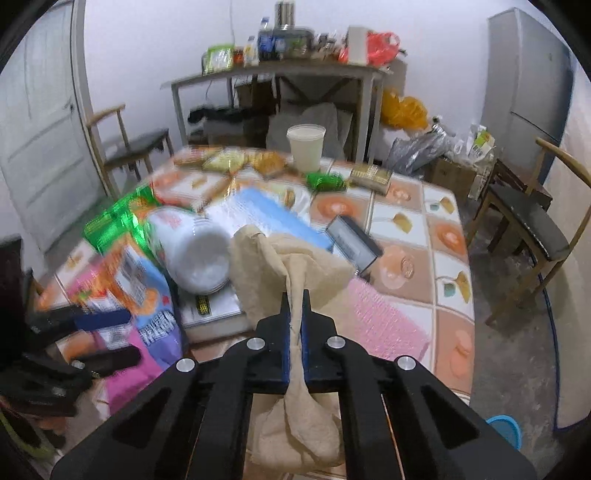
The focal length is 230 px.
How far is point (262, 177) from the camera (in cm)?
43.9
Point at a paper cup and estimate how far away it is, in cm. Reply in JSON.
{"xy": [306, 139], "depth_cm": 38.6}
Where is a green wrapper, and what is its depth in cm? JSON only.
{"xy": [321, 182], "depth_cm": 38.1}
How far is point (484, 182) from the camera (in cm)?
116.7
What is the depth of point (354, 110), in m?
1.31
